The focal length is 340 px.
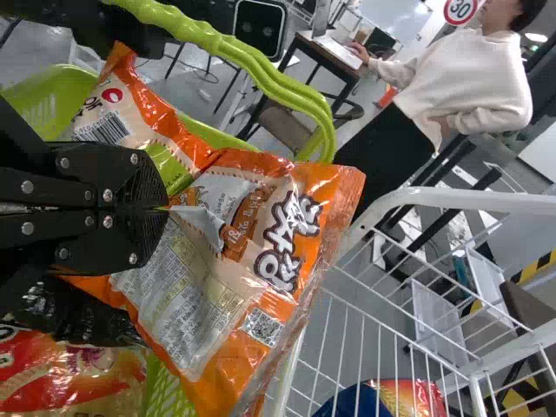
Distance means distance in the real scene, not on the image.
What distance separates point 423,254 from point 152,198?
2824 mm

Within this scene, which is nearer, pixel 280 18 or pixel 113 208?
pixel 113 208

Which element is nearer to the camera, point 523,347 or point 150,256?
point 150,256

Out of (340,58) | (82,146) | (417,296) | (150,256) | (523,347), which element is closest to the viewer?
(82,146)

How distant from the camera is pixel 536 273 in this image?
1.770 m

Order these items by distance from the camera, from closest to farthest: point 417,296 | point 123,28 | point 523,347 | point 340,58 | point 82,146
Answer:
point 82,146, point 123,28, point 523,347, point 340,58, point 417,296

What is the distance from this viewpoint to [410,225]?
292.0cm

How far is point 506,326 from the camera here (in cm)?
155.6

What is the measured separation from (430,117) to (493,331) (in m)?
1.074

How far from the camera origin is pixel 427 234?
2.252 m

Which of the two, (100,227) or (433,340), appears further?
(433,340)

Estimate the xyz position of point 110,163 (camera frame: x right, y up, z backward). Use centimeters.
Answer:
(-6.6, 1.6, -13.1)

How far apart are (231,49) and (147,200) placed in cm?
8.6

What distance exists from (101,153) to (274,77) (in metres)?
0.097

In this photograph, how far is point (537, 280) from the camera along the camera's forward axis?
171.0 centimetres

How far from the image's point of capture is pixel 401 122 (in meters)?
1.661

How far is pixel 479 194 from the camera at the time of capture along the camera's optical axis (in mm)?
333

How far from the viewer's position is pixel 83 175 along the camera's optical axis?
118mm

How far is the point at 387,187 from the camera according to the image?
1792 millimetres

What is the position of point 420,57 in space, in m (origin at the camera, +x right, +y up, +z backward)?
(0.686, 0.741, -1.688)

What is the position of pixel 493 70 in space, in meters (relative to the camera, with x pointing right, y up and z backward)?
(0.838, 0.541, -1.346)

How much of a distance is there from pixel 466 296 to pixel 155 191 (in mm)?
2558

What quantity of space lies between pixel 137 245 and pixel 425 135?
1.680 m
